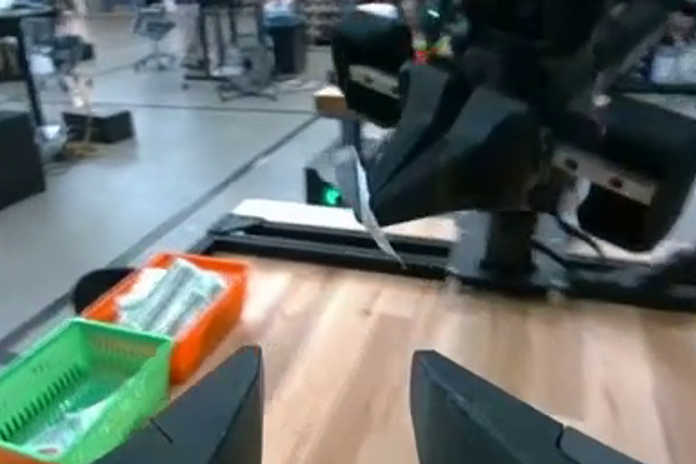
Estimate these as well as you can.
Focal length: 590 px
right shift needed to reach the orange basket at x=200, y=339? Nope.
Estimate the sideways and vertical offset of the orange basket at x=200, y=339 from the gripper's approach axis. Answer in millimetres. Left: 94 millimetres / down: 180 millimetres.
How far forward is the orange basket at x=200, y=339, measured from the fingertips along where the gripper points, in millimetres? 396 millimetres.
